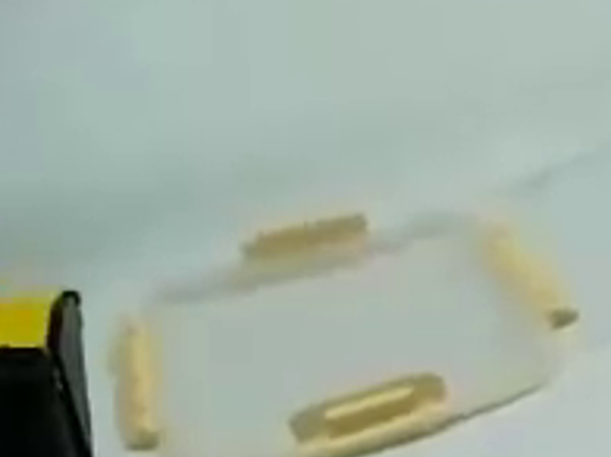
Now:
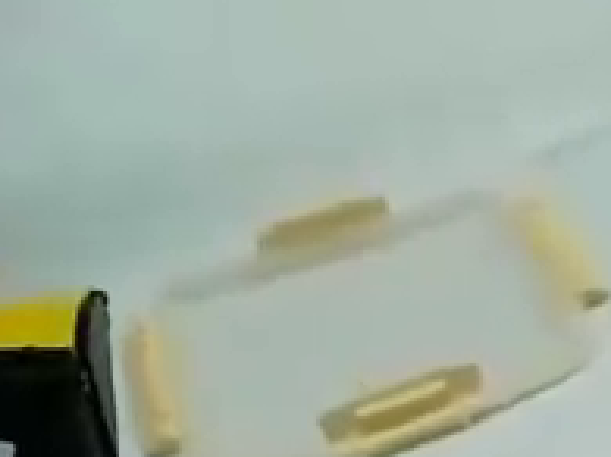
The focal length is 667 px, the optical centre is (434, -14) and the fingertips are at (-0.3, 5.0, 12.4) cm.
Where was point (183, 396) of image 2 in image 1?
[162, 392]
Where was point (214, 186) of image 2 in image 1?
[208, 197]
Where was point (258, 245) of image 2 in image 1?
[243, 255]
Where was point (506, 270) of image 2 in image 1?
[471, 291]
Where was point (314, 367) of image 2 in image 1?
[289, 373]
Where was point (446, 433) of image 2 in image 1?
[412, 438]
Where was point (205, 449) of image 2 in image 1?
[182, 443]
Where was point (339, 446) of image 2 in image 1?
[308, 445]
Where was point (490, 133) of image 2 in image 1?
[479, 154]
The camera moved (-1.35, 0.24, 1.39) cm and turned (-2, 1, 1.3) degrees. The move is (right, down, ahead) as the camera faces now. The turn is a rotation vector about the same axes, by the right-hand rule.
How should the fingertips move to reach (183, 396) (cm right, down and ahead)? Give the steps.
In image 1: (162, 392)
Lens distortion: too large to triangulate
Depth by eye ≈ 22.6 cm
Right of the camera ≈ -10.5 cm
Down from the camera ≈ 17.2 cm
Offset = (right, down, depth) − fingertips = (-10.5, 17.2, 22.6) − (-0.3, 5.0, 12.4) = (-10.2, 12.2, 10.2) cm
Would the fingertips close on that exact spot? no
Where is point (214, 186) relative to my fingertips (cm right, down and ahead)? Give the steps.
In image 1: (208, 197)
Lens distortion: too large to triangulate
Depth by eye ≈ 33.6 cm
Right of the camera ≈ -11.9 cm
Down from the camera ≈ 10.8 cm
Offset = (right, down, depth) − fingertips = (-11.9, 10.8, 33.6) − (-0.3, 5.0, 12.4) = (-11.6, 5.8, 21.2) cm
Would the fingertips close on that exact spot? no
